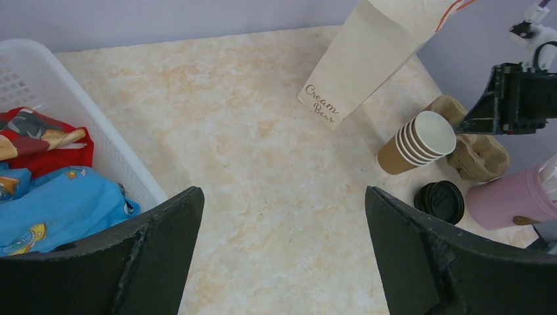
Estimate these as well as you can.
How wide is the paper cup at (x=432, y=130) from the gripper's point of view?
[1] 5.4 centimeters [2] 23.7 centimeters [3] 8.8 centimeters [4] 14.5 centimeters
[3] 8.8 centimeters
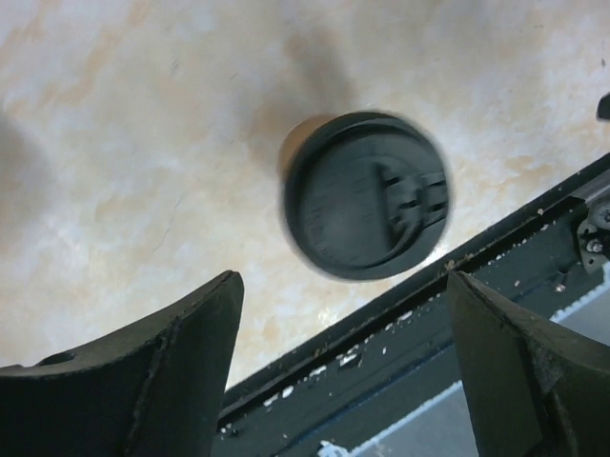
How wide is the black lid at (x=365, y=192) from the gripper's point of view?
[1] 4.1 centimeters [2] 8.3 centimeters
[2] 8.3 centimeters
